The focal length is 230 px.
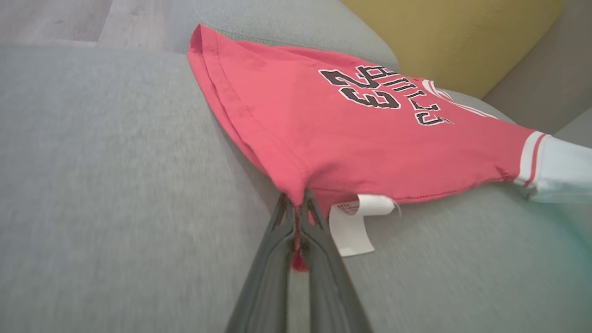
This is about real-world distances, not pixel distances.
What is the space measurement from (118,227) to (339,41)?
0.572 meters

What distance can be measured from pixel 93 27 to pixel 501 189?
137.0 cm

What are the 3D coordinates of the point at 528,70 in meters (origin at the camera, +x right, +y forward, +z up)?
(0.693, 0.634, 0.317)

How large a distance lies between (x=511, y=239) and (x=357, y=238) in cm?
15.9

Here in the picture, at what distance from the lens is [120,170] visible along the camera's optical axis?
0.127 meters

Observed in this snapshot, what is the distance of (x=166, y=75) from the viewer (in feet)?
0.658

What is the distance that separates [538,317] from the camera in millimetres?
152

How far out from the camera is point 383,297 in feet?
0.410

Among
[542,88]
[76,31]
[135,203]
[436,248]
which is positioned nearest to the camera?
[135,203]

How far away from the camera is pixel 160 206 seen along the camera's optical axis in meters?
0.120

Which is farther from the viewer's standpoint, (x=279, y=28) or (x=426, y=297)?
(x=279, y=28)

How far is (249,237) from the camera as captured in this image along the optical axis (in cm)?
12.4

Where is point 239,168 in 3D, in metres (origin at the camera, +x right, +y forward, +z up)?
(-0.038, 0.152, 0.006)

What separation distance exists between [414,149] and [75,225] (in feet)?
0.825

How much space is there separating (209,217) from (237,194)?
0.022 meters

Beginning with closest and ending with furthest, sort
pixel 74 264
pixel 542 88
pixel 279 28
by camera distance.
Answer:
1. pixel 74 264
2. pixel 279 28
3. pixel 542 88

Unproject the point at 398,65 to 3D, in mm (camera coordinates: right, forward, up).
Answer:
(297, 647, 323)

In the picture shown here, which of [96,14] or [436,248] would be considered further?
[96,14]

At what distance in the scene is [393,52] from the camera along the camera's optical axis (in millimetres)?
672

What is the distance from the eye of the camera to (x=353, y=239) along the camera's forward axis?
0.472 feet

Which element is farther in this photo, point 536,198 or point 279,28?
point 279,28

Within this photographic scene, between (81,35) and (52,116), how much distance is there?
3.514 feet

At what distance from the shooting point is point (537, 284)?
17.0 cm
